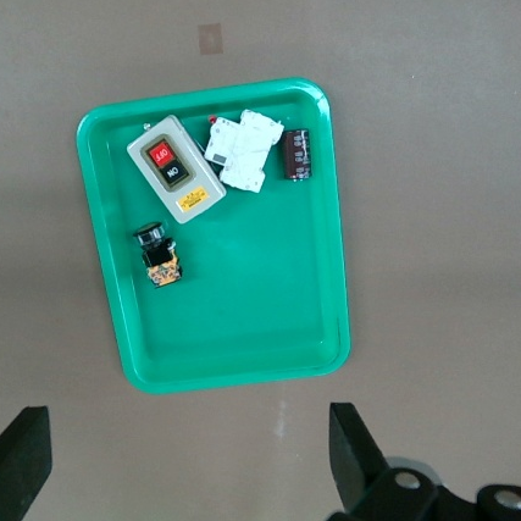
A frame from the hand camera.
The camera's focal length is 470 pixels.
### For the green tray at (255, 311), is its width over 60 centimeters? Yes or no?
No

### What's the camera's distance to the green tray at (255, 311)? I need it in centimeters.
Along the camera's viewing axis, the green tray at (255, 311) is 55.6 centimeters out.

